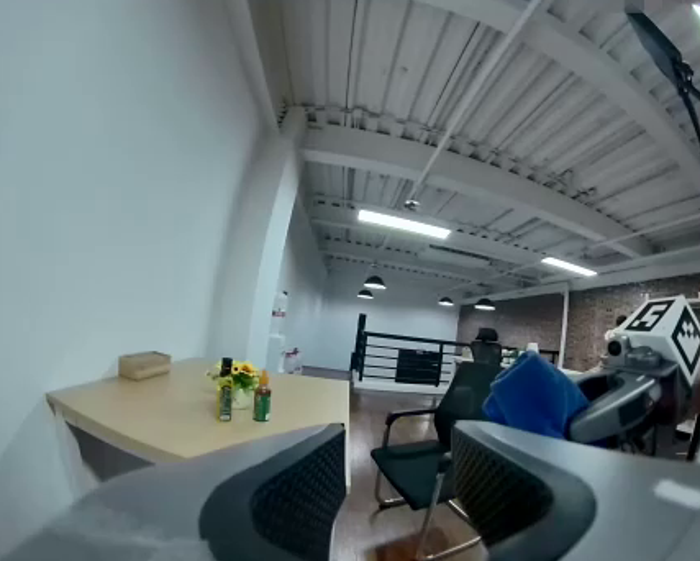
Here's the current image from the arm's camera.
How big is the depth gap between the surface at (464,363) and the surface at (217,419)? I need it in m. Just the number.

0.65

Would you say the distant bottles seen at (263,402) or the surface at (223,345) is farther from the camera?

surface at (223,345)

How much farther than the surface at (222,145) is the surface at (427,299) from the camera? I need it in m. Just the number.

3.73

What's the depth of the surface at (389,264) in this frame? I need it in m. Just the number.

5.01

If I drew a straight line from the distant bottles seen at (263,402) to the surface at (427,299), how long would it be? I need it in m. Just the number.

4.79

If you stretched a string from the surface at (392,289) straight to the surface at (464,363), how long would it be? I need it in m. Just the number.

3.90

